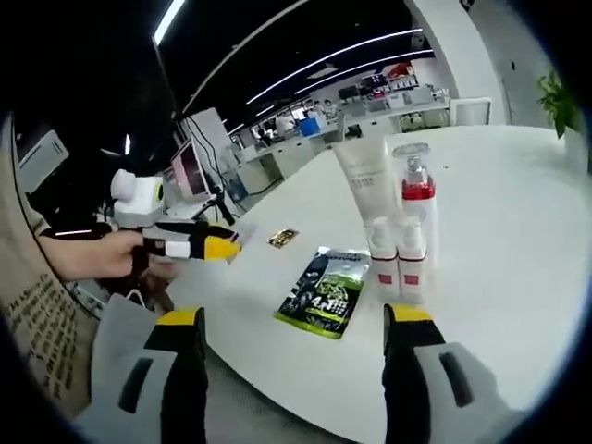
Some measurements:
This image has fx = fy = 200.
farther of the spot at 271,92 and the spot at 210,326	spot at 271,92
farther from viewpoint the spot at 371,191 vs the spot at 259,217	spot at 259,217
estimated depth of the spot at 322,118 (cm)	306.1
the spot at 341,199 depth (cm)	52.3
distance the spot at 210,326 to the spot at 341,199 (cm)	44.7
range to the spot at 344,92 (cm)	442.5
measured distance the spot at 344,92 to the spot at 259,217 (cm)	540.1
